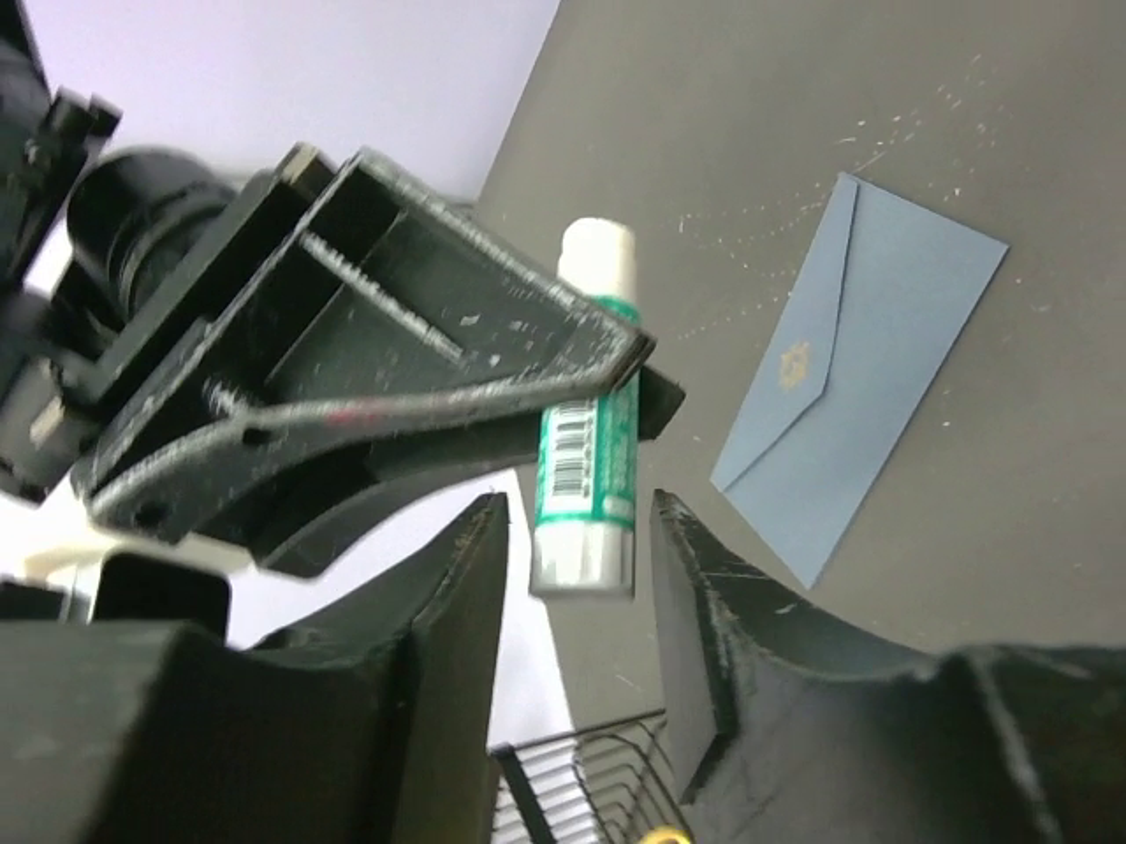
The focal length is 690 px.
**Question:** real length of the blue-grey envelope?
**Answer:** It comes to about 8.5 inches.

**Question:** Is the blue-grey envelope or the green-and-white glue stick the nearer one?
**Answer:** The green-and-white glue stick is closer.

